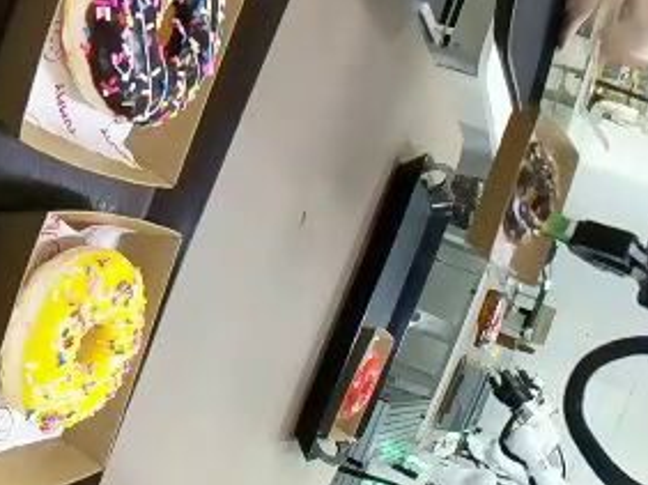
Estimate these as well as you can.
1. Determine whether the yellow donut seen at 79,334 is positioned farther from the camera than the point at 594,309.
no
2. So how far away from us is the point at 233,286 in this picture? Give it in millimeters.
That's 634 millimeters.
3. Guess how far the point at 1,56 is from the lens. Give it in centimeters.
31.3 centimeters.
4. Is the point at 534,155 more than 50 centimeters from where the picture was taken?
yes
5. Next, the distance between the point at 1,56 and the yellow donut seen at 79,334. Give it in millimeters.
About 139 millimeters, straight-line.
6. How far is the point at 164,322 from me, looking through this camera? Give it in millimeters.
546 millimeters or so.
